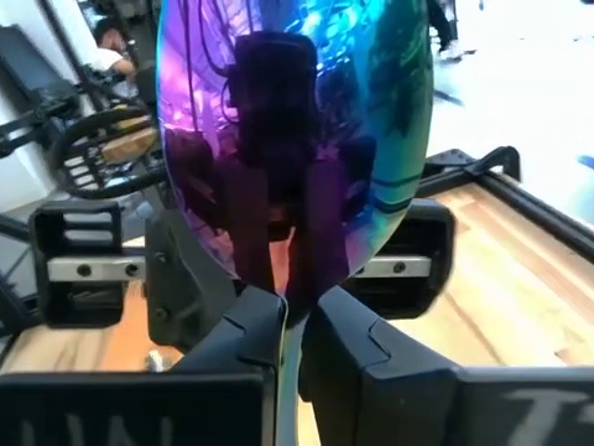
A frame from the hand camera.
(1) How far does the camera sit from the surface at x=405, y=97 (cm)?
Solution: approximately 8 centimeters
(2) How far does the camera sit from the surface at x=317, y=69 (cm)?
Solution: approximately 7 centimeters
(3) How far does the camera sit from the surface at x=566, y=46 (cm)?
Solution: approximately 360 centimeters
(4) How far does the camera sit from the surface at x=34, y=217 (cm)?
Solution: approximately 16 centimeters
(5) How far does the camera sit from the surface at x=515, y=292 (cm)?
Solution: approximately 42 centimeters
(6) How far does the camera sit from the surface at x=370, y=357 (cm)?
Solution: approximately 6 centimeters
